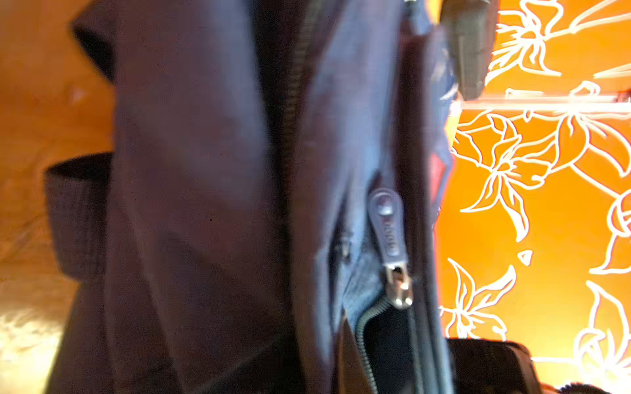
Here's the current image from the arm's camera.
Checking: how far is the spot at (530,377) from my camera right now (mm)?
144 mm

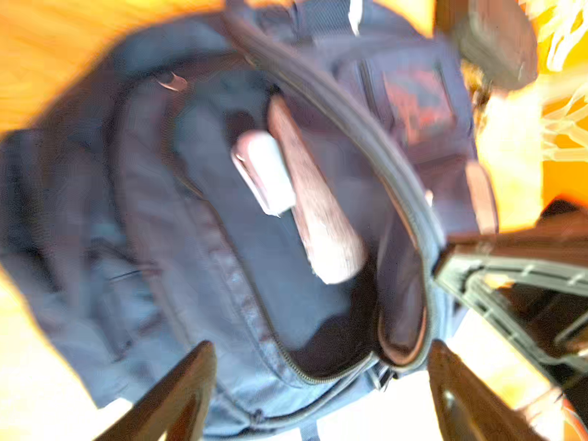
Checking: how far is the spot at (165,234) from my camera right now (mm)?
167 mm

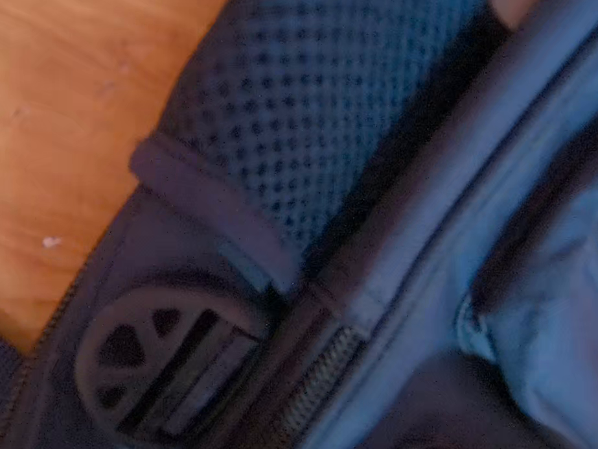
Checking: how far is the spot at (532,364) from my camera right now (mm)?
125 mm

